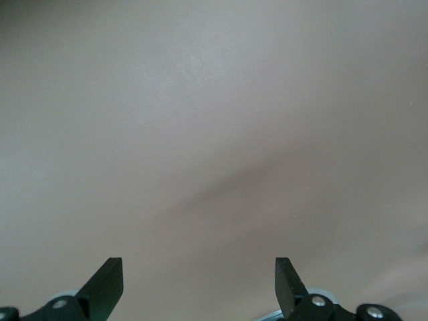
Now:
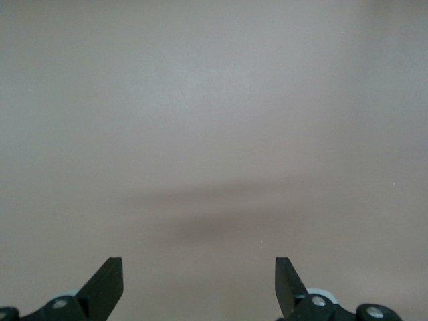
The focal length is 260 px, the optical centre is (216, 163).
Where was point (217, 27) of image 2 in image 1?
[164, 18]
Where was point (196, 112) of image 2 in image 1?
[180, 113]
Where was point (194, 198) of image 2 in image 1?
[213, 194]
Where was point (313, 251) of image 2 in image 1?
[349, 200]
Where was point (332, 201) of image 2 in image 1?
[350, 144]
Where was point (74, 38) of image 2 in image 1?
[37, 91]
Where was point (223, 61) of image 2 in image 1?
[185, 51]
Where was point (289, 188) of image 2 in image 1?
[301, 149]
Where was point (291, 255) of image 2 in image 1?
[328, 211]
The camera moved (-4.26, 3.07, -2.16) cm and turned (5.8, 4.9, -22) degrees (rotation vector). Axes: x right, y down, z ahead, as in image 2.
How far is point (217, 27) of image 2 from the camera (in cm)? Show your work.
Same point in image 1: (164, 18)
Lens distortion: small
With the camera's turn undone = (164, 18) rotated by (-5.8, -4.9, 22) degrees = (196, 36)
Parallax in x = 196 - 217 = -21 px
Pixels from centre = 196 - 216 = -20 px
Depth = (focal length * move right - pixels from centre * move ahead) / parallax = (260 * (-4.26) - (-20) * (-2.16)) / (-21) = (-1107.6 - 43.2) / (-21) = -1150.8 / (-21) = 54.8 cm
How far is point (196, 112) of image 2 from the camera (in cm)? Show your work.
Same point in image 1: (180, 113)
Lens distortion: small
With the camera's turn undone = (180, 113) rotated by (-5.8, -4.9, 22) degrees = (175, 125)
Parallax in x = 175 - 196 = -21 px
Pixels from centre = 175 - 216 = -41 px
Depth = (focal length * move right - pixels from centre * move ahead) / parallax = (260 * (-4.26) - (-41) * (-2.16)) / (-21) = (-1107.6 - 88.56) / (-21) = -1196.16 / (-21) = 57.0 cm
